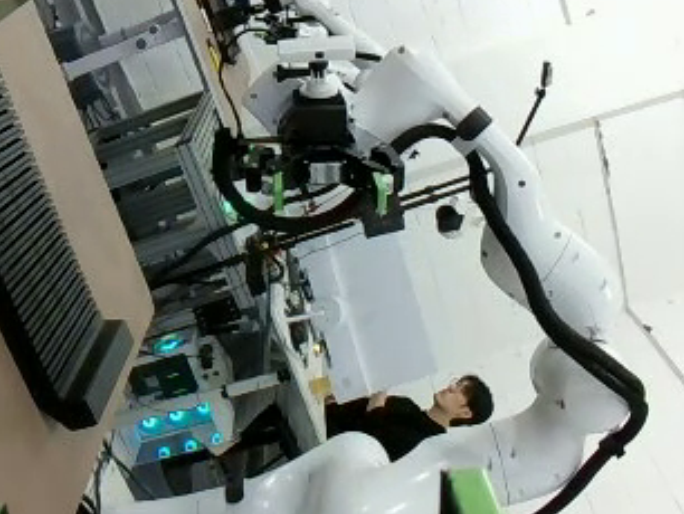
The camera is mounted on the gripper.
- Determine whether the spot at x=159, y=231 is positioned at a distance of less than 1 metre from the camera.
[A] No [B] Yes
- A
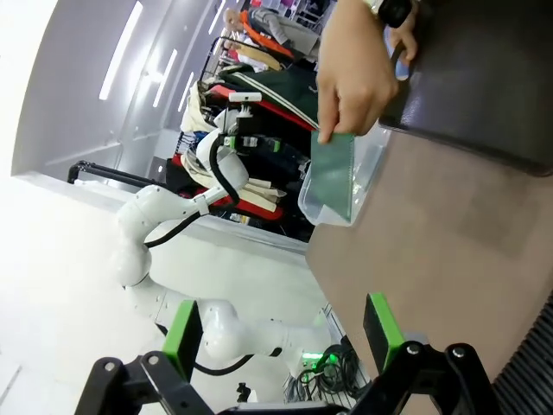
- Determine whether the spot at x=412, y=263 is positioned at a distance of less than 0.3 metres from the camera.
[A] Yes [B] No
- B
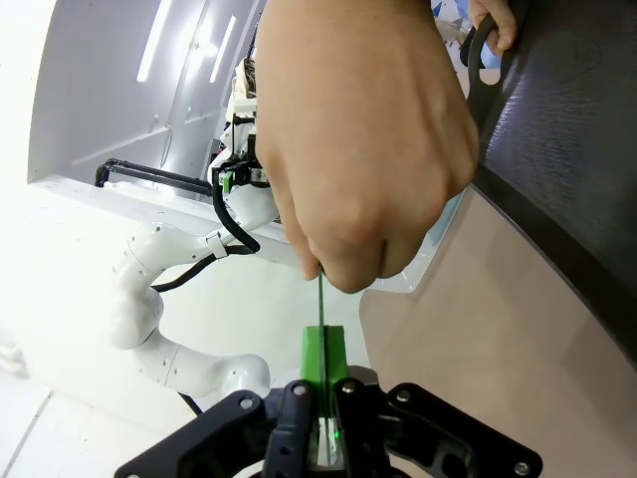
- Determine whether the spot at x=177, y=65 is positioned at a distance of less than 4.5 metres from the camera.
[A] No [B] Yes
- B
